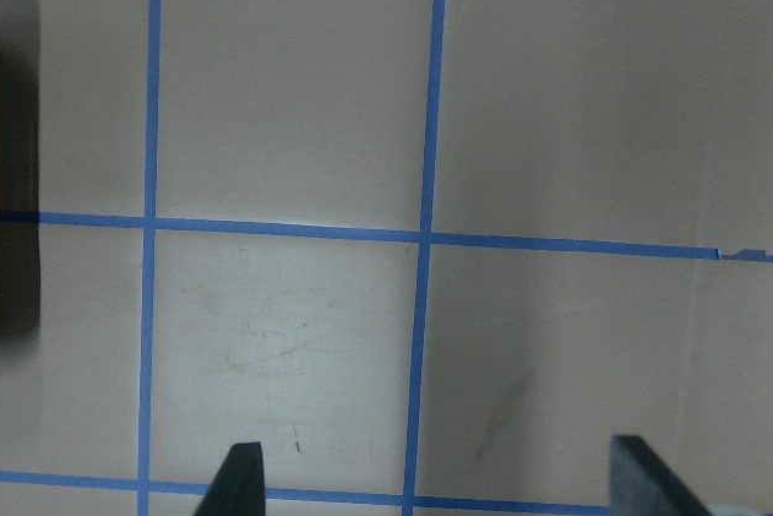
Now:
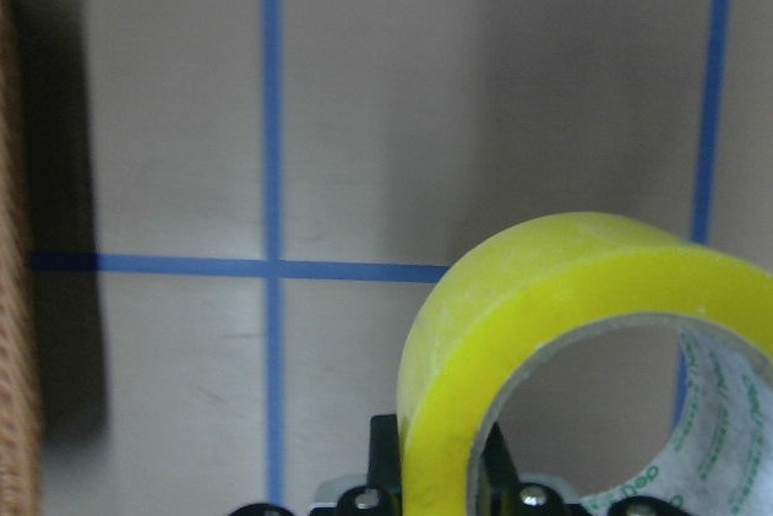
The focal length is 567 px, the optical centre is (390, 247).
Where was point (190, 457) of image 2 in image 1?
[102, 351]
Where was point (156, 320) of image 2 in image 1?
[81, 257]
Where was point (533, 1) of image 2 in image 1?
[319, 53]
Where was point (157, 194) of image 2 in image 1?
[83, 174]
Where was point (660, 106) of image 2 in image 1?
[404, 118]
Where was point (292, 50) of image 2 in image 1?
[168, 83]
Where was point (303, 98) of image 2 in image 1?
[175, 113]
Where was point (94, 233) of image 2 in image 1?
[42, 199]
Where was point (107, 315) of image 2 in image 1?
[49, 253]
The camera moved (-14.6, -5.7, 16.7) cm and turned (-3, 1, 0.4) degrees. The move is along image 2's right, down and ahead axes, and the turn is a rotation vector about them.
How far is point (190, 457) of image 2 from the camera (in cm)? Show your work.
Same point in image 1: (102, 351)
Lens distortion: small
Corrected for the turn = (102, 351) rotated by (3, -1, -0.4) degrees = (93, 323)
Shift in y = 323 − 457 = -134 px
Pixels from centre = 323 − 247 = 76 px
Depth = (focal length × move down − pixels from centre × move ahead) ÷ shift = (567 × (-5.7) − 76 × 16.7) ÷ (-134) = (-3231.9 − 1269.2) ÷ (-134) = -4501.1 ÷ (-134) = 33.6 cm
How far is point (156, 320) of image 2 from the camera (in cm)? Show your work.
Same point in image 1: (81, 257)
Lens distortion: small
Corrected for the turn = (81, 257) rotated by (3, -1, -0.4) degrees = (68, 229)
Shift in y = 229 − 320 = -91 px
Pixels from centre = 229 − 247 = -18 px
Depth = (focal length × move down − pixels from centre × move ahead) ÷ shift = (567 × (-5.7) − (-18) × 16.7) ÷ (-91) = (-3231.9 − (-300.6)) ÷ (-91) = -2931.3 ÷ (-91) = 32.2 cm
